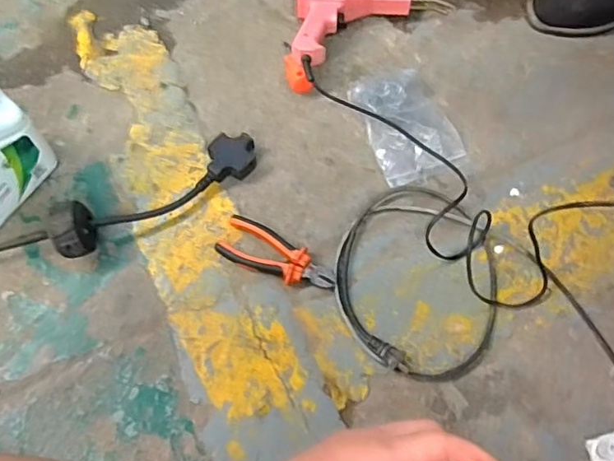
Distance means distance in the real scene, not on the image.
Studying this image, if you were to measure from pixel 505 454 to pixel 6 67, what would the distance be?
86.1 centimetres

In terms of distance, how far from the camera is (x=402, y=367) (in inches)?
23.61

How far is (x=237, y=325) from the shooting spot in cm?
63.9

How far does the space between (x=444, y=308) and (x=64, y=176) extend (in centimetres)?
53.9

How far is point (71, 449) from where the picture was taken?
594 millimetres

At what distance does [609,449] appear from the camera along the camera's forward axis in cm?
57.7

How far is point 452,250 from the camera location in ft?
2.19

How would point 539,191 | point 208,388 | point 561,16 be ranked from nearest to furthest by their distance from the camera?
point 208,388
point 539,191
point 561,16

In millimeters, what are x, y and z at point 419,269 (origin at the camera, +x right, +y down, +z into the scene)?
(139, 49, 659)

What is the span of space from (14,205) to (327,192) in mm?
418

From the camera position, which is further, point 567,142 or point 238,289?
point 567,142

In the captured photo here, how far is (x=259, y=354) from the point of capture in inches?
24.62

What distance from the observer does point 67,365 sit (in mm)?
628

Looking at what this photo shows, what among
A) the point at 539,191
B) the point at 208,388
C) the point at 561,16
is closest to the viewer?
the point at 208,388

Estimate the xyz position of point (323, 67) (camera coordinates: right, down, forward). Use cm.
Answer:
(2.3, -23.7, 77.3)

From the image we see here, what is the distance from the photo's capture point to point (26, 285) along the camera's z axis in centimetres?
66.7

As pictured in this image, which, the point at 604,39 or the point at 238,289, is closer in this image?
the point at 238,289

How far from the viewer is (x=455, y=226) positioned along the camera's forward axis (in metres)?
0.67

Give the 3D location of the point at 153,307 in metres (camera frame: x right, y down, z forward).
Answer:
(-0.192, 0.097, 0.653)

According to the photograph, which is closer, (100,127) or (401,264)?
(401,264)

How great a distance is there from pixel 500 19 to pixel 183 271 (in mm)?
602

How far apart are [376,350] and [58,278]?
411mm

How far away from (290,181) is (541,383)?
39.3 cm
